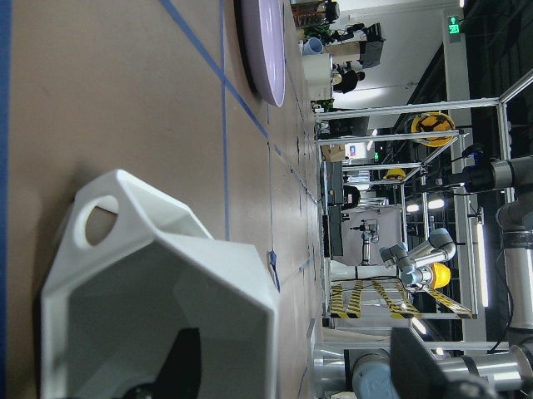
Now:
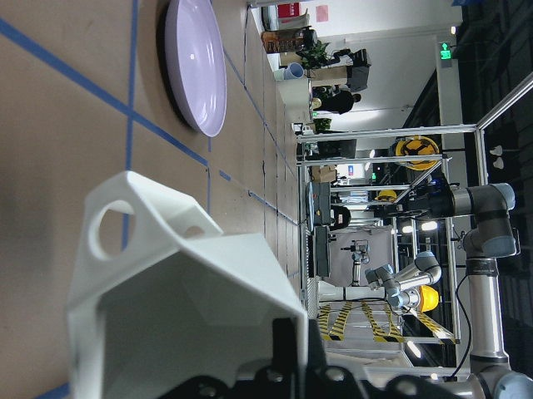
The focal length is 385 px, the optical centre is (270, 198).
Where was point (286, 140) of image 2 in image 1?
[309, 117]
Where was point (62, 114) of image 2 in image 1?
[183, 73]
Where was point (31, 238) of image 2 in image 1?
hidden
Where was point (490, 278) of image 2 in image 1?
[528, 251]
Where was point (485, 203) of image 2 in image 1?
[525, 175]
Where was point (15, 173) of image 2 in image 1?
[159, 134]
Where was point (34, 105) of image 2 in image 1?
[167, 61]
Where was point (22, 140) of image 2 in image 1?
[161, 98]
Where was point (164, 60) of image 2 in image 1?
[239, 24]
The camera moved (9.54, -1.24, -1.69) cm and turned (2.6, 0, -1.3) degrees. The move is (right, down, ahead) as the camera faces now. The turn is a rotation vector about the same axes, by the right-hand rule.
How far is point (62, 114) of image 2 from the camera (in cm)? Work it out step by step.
In image 1: (183, 73)
Lens distortion: small
Without the rotation = (183, 73) rotated by (-2.6, 0, 1.3) degrees = (187, 90)
Shift in x = 187 − 62 = 125 px
Pixels from centre = 187 − 270 = -83 px
Depth = (focal length × move right − pixels from centre × move ahead) ÷ shift = (385 × 9.54 − (-83) × (-1.69)) ÷ 125 = (3672.9 − 140.27) ÷ 125 = 3532.63 ÷ 125 = 28.3 cm
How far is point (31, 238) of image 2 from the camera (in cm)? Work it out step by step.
In image 1: hidden, so can't triangulate
Depth by eye ≈ 24.9 cm
